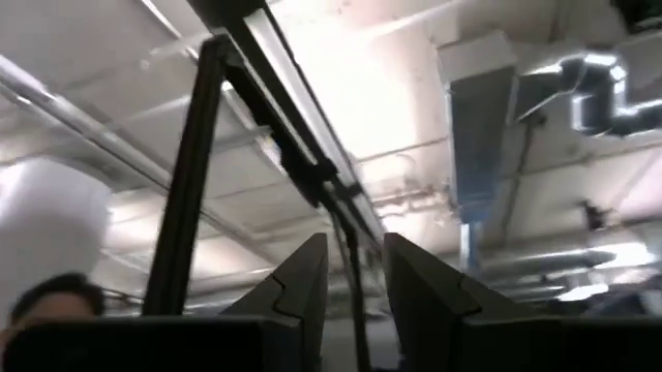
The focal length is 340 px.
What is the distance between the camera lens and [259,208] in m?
3.298

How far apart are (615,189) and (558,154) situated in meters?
0.964

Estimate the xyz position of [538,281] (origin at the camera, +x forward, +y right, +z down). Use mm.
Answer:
(4150, 2611, 1130)

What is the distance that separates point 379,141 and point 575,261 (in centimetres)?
310.0

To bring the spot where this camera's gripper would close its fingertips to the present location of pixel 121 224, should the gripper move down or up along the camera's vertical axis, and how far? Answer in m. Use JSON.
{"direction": "down", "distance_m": 0.294}

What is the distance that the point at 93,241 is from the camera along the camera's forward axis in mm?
2341

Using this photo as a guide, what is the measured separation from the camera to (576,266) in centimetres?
391.3

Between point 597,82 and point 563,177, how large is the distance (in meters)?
1.325

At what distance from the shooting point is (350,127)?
92.47 inches

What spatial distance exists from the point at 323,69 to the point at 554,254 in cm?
355.4

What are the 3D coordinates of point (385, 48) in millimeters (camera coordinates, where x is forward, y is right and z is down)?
(1800, 304, -768)

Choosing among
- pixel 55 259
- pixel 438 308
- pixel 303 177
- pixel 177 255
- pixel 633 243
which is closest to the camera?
pixel 438 308

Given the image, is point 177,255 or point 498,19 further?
point 498,19

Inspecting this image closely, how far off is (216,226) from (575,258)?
13.267ft

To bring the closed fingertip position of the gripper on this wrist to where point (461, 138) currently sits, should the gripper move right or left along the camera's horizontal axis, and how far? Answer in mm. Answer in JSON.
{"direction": "right", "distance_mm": 830}

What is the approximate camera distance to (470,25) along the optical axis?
1705 millimetres

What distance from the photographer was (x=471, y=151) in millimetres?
2223

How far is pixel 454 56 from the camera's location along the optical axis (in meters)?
1.781

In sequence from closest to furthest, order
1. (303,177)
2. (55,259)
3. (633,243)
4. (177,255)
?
(177,255), (303,177), (55,259), (633,243)

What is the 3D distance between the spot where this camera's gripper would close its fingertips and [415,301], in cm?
3.3

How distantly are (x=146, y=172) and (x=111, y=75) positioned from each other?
34.47 inches

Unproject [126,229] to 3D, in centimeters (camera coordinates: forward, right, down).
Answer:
(315.2, -190.4, 36.9)

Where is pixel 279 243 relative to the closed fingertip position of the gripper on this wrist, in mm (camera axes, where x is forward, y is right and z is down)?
(3846, -583, 598)

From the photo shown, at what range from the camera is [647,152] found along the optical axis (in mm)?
2668

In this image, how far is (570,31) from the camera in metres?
1.746

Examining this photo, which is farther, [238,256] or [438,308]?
[238,256]
